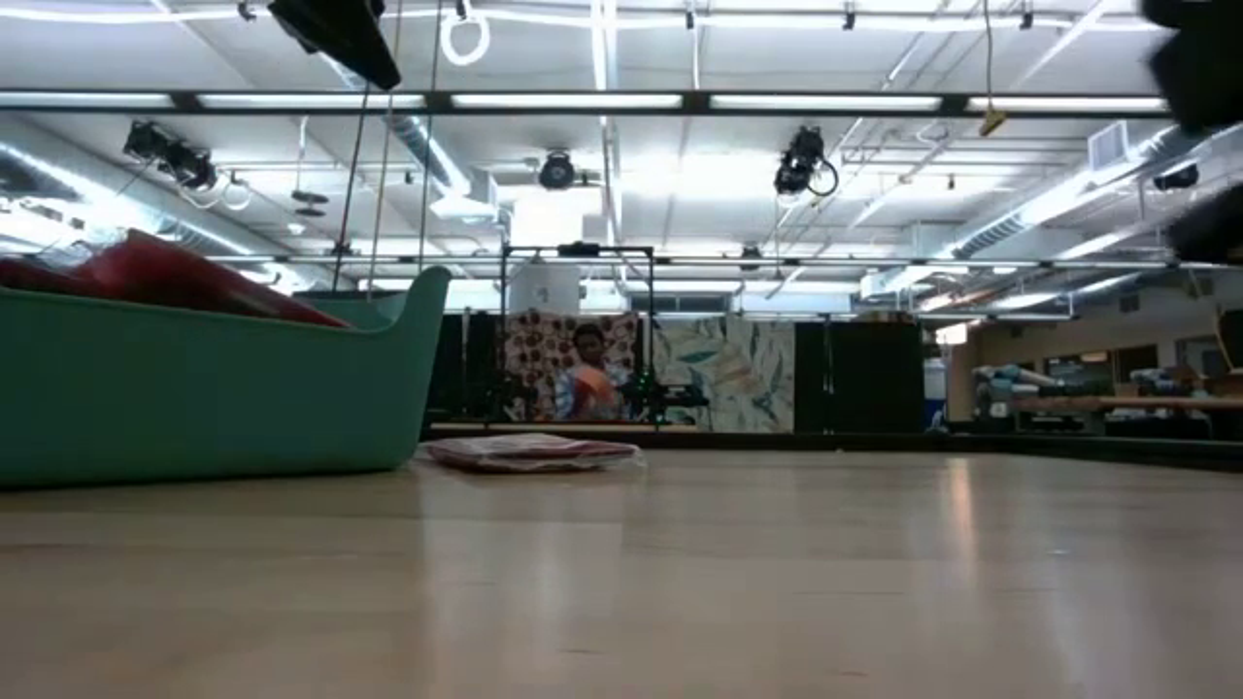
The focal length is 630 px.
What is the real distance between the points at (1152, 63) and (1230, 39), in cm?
2.9
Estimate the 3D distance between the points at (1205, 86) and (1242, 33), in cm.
1.7
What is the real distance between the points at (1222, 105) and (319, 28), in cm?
37.0
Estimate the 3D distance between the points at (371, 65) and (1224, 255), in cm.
39.7
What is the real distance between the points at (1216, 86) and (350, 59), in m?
0.348
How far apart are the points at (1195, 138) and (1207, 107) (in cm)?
1.5
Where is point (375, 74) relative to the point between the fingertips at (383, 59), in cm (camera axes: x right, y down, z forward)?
-1.0, 0.0, 1.7
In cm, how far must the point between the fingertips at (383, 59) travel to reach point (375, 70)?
2.0
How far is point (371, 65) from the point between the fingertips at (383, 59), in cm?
2.1
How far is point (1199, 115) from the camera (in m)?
0.204
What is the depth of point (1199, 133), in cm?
21.3
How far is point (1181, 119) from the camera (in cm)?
21.1
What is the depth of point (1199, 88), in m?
0.202
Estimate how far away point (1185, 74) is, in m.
0.205
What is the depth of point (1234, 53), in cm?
18.9
